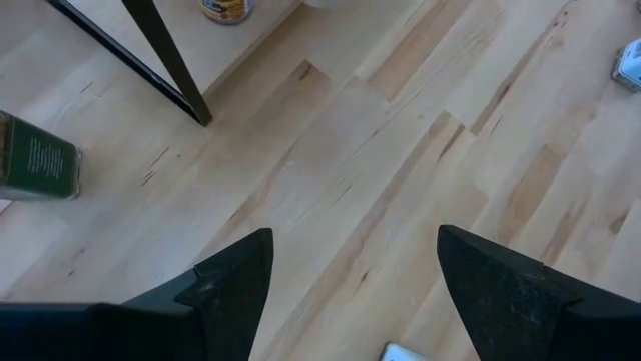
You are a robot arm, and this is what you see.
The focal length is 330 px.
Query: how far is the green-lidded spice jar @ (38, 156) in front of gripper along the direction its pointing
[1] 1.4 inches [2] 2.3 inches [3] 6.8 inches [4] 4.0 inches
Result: [4] 4.0 inches
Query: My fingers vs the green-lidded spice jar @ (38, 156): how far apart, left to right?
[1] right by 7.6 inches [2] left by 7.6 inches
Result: [2] left by 7.6 inches
